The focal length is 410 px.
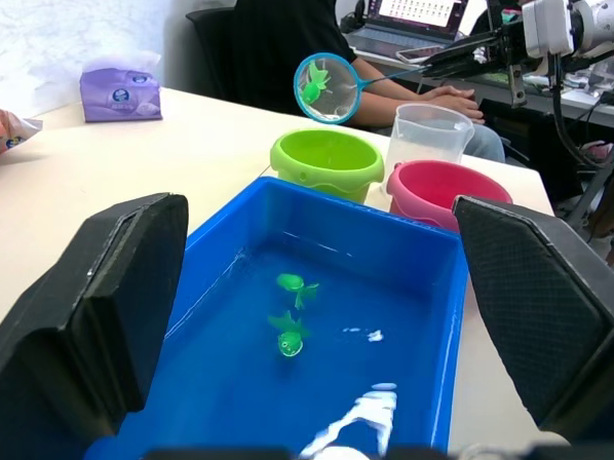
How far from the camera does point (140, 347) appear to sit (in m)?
0.07

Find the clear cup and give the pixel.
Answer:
[428, 137]

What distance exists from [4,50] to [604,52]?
771 millimetres

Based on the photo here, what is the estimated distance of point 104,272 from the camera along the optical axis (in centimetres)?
6.0

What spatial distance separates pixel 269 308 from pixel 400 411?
0.410 ft

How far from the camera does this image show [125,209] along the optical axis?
7.4 cm

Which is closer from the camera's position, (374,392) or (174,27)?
(374,392)

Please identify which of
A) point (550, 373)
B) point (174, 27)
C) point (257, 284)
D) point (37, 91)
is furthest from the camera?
point (174, 27)

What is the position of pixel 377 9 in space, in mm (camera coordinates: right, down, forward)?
(261, -823, 1501)

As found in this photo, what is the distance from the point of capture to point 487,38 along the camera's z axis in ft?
1.32

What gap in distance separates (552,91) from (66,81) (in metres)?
0.74

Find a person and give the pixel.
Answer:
(279, 33)

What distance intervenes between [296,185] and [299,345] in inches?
5.63

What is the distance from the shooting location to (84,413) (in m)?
0.06

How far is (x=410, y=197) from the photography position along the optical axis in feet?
1.17

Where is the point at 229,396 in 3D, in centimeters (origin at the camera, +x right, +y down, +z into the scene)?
(-5.0, 10.7, 25.9)

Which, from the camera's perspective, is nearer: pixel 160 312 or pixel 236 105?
pixel 160 312

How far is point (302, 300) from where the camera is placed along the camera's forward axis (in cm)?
34.0

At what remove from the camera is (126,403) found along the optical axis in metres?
0.07
